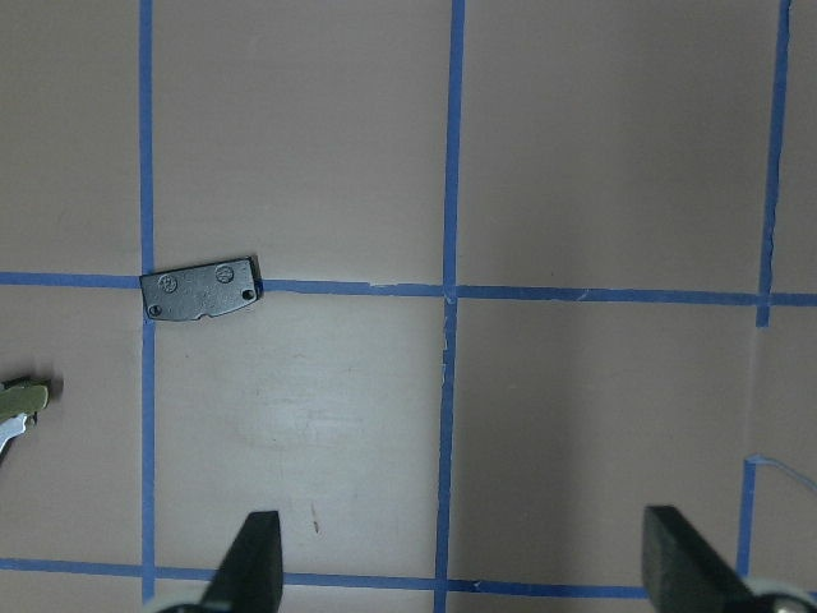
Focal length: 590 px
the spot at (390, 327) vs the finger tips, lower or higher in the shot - Higher.
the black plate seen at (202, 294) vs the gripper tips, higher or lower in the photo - Higher.
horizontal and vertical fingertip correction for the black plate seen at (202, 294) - Left 17.7 cm; up 3.5 cm.
